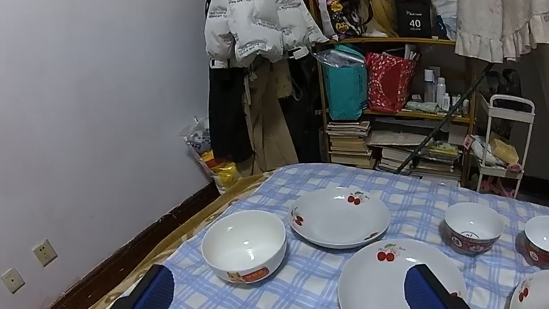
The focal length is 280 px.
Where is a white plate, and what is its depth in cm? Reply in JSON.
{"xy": [339, 218], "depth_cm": 53.4}
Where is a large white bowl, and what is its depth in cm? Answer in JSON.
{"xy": [244, 247], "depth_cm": 47.8}
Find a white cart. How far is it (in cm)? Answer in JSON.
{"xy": [494, 110], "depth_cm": 75.4}
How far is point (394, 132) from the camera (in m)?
1.220
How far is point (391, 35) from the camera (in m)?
1.006
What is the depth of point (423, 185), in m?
0.608
